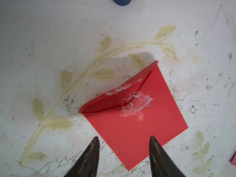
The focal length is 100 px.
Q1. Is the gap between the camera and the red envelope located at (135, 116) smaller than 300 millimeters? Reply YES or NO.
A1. YES

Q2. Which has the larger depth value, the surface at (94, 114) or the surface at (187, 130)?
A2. the surface at (187, 130)

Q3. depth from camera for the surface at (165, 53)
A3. 121 millimeters

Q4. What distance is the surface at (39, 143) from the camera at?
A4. 130 millimeters

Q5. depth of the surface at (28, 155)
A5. 132 millimeters

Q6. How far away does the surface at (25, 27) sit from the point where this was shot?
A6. 102 millimeters

